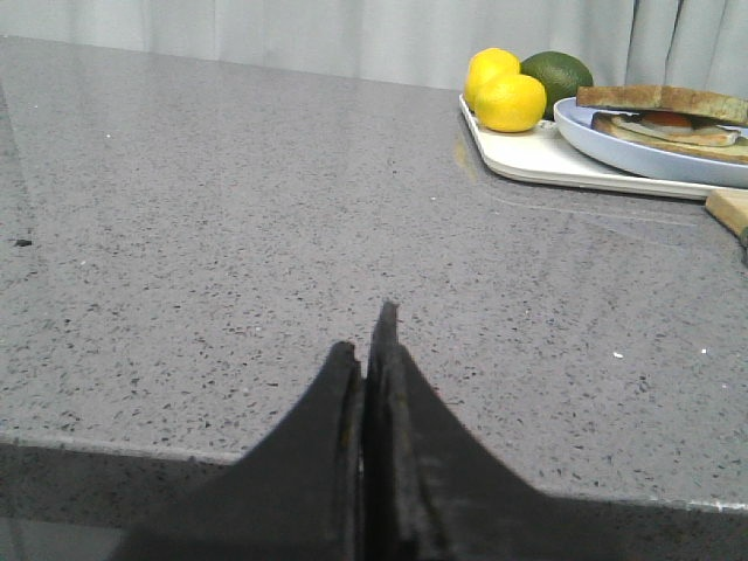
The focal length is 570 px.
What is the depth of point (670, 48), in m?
0.73
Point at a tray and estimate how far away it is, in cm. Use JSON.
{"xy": [539, 157], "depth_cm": 51.5}
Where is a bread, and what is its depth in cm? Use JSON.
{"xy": [722, 108], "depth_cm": 49.0}
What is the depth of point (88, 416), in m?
0.20
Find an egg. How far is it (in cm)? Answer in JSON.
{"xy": [666, 125], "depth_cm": 51.3}
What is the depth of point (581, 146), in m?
0.50
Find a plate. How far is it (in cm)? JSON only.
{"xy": [637, 158], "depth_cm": 45.9}
